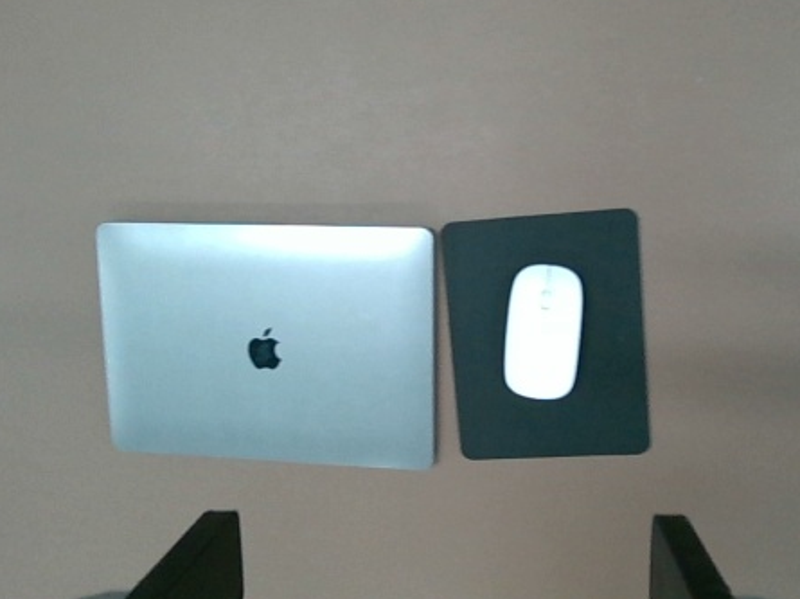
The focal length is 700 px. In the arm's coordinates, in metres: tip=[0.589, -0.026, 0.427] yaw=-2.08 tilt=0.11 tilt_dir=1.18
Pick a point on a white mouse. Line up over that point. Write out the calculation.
White mouse: pixel (545, 304)
Going straight down, the gripper lands at: (533, 312)
Error right in the image ≈ 0.010 m
Error up in the image ≈ 0.006 m
Image right, in the arm's axes = (cos(yaw), sin(yaw)) = (cos(-2.08), sin(-2.08)) = (-0.487, -0.873)
Image up, in the arm's axes = (-sin(yaw), cos(yaw)) = (0.873, -0.487)
Move = error right · image right + error up · image up = 0.010 · (-0.487, -0.873) + 0.006 · (0.873, -0.487) = (0.000, -0.012) m
Target = tip + move = (0.589, -0.026) + (0.000, -0.012) = (0.589, -0.038) m
Distance to move = √(0.000² + (-0.012)²) = 0.012 m
Lined up already (within 0.02 m)? 0.012 < 0.02, so yes
